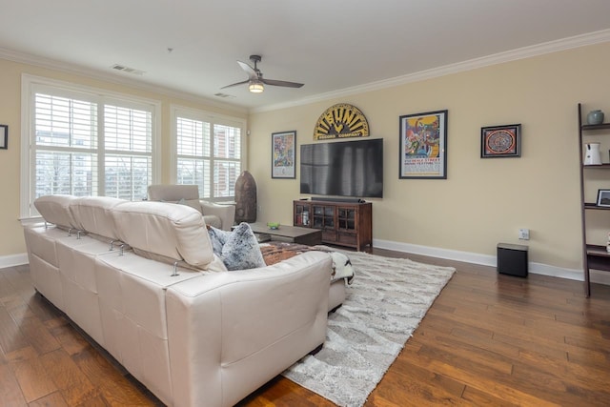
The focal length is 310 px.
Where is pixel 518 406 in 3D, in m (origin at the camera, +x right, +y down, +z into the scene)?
(1.02, 0.98, 1.51)

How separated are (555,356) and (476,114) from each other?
118 inches

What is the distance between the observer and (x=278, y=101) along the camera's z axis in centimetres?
600

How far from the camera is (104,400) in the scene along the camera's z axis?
1528mm

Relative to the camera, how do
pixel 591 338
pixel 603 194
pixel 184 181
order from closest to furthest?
pixel 591 338, pixel 603 194, pixel 184 181

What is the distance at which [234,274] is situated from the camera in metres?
1.42

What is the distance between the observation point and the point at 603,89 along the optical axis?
3.26 m

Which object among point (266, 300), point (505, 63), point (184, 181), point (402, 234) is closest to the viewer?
point (266, 300)

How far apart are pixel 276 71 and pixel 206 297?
148 inches

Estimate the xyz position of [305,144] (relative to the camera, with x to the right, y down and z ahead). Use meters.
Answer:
(0.01, -1.08, 5.75)

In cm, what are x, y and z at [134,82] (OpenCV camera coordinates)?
(-260, -185, 481)

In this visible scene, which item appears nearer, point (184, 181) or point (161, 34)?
point (161, 34)

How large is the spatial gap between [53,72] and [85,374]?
4094 millimetres

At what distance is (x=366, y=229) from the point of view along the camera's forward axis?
482cm

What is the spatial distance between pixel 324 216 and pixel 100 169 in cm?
339

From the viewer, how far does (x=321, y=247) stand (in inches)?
149

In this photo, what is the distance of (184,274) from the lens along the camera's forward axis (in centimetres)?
141

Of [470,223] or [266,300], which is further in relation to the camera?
[470,223]

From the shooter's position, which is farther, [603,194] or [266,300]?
[603,194]

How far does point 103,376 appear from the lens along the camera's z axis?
5.63ft

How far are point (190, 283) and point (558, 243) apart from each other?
400cm

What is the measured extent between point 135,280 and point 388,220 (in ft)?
13.0

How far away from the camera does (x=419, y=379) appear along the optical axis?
1.71 metres
